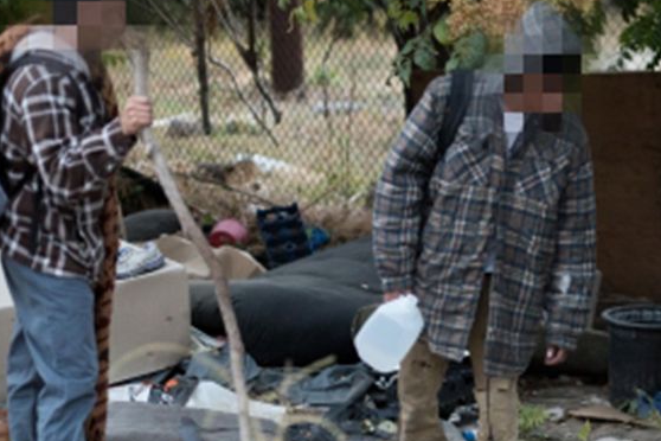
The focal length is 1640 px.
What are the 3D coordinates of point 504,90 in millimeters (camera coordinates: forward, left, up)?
(5488, -582, 435)

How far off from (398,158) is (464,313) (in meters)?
0.58

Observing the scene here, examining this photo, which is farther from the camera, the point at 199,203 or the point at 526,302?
the point at 199,203

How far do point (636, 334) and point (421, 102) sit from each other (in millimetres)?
2488

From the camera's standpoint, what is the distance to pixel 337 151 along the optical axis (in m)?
12.8

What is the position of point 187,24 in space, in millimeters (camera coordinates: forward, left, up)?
(12607, 1095, 1506)

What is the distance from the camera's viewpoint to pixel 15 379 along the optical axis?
5489 mm

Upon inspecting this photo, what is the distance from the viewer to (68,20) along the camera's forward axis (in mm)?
5217

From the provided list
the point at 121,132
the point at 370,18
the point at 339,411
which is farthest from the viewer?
the point at 370,18

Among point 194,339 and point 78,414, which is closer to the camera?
point 78,414

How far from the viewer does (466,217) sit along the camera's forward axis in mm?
5526

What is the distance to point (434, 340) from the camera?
18.5 feet

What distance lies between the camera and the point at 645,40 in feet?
27.9

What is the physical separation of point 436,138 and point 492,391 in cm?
91

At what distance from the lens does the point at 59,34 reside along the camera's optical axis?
17.2 ft

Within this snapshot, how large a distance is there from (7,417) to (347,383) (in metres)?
2.05

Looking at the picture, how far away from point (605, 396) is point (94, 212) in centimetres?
357

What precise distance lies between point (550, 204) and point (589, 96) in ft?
14.9

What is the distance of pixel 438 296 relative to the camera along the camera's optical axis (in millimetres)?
5609

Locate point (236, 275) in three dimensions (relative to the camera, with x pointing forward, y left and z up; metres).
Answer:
(9.33, 0.53, -0.31)

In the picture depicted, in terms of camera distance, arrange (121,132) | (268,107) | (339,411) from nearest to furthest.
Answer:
(121,132) → (339,411) → (268,107)

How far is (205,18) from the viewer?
12612mm

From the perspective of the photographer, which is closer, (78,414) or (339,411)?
(78,414)
